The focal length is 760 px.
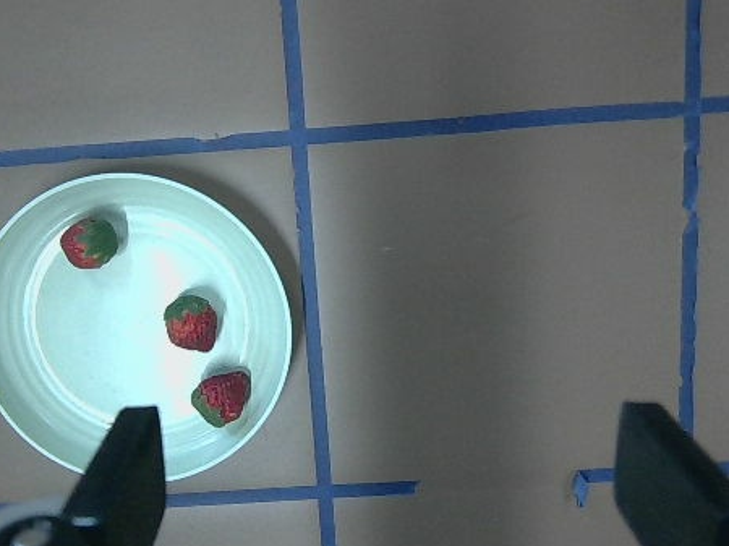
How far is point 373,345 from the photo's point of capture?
0.488m

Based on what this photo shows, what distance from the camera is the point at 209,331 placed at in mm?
467

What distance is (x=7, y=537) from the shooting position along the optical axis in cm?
9.7

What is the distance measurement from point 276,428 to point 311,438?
24 mm

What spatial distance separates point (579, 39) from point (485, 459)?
271mm

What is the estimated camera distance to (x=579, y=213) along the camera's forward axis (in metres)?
0.471

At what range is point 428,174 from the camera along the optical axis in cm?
46.3

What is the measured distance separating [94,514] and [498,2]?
1.313ft

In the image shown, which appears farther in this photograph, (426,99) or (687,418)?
(687,418)

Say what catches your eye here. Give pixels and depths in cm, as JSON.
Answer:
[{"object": "plate", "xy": [47, 358], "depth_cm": 47.9}]

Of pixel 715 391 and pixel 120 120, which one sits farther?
pixel 715 391

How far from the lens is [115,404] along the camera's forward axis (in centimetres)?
48.7

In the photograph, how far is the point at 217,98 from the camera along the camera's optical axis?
44.9 centimetres

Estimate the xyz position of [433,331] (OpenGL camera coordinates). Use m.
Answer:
(0.044, -0.037, -0.487)

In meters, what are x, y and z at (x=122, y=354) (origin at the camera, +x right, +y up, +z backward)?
(-0.154, -0.052, -0.480)

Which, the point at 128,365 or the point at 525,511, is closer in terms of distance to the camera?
the point at 128,365

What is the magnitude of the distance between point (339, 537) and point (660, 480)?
0.422 metres

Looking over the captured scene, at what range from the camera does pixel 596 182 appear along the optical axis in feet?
1.530
